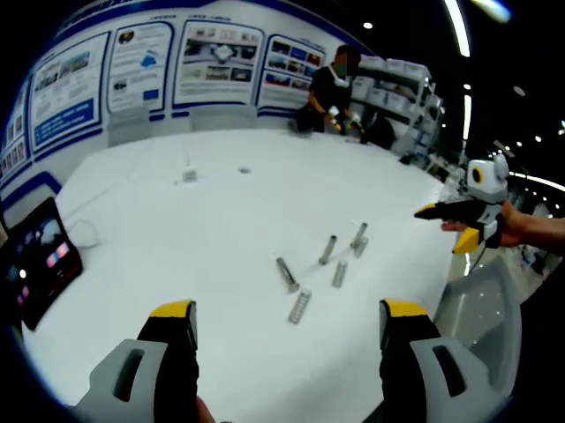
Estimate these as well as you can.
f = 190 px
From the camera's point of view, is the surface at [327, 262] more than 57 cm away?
no
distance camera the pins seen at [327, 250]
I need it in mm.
Depth: 290 mm.
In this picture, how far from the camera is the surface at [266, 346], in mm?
It's 182 mm away.
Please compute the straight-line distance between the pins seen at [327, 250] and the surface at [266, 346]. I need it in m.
Just about 0.172 m.
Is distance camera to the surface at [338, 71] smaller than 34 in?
no
